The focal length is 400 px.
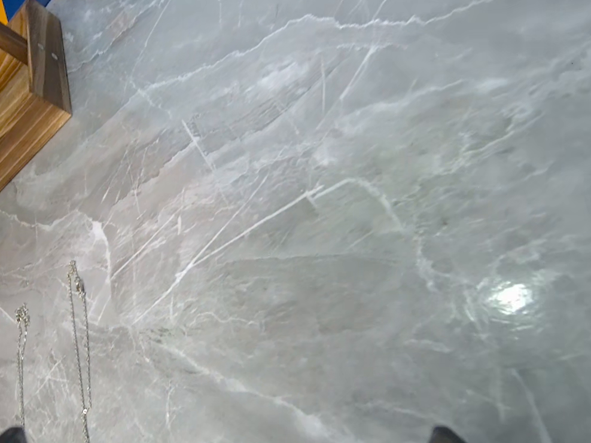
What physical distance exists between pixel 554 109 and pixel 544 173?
0.024 meters

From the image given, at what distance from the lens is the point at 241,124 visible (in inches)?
9.58

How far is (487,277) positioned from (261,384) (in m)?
0.106

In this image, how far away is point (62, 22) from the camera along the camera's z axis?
1.335ft

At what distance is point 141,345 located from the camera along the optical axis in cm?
23.2

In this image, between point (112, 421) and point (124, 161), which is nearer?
point (112, 421)

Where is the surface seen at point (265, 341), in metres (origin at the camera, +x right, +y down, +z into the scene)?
(-0.016, 0.055, 0.198)

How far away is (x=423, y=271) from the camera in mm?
176

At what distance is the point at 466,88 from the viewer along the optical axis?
0.621 feet

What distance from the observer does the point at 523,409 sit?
151mm

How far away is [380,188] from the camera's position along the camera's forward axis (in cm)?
19.4

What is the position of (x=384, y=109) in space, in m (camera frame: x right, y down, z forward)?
(0.041, -0.050, 0.204)

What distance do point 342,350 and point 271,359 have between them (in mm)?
35

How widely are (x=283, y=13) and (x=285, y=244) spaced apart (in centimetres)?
13.9

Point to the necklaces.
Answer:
[86,397]

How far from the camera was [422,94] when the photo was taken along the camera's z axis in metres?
0.198

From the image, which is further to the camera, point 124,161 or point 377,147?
point 124,161

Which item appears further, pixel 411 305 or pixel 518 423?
pixel 411 305
